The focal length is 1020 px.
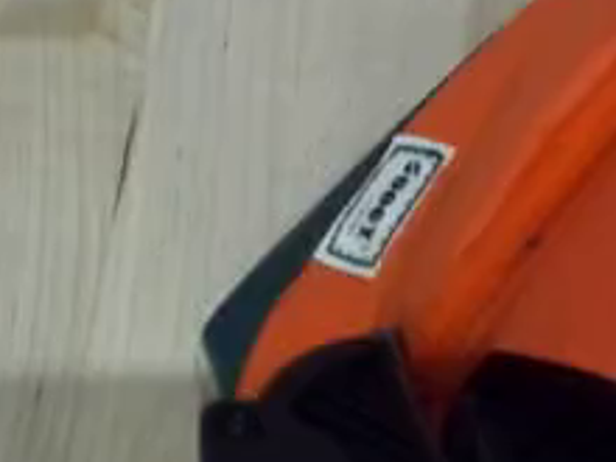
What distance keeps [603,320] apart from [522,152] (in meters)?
0.04

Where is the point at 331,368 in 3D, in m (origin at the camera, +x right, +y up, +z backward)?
(0.004, -0.022, -0.165)

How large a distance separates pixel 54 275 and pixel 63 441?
4.6cm

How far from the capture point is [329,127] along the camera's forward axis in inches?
11.65

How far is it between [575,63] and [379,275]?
56 millimetres

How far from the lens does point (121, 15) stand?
0.987 feet

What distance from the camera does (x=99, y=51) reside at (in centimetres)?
29.7

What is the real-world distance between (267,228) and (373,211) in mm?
66

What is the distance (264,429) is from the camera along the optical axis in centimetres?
15.1

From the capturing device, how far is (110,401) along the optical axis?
0.27 meters

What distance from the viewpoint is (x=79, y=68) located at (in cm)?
29.5

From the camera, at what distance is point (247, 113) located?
29.5cm

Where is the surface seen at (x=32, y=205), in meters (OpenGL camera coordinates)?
(-0.078, 0.007, -0.282)

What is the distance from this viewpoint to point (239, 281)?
0.921 ft

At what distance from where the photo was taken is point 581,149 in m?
0.20

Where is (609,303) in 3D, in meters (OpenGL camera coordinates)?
(0.062, -0.016, -0.223)
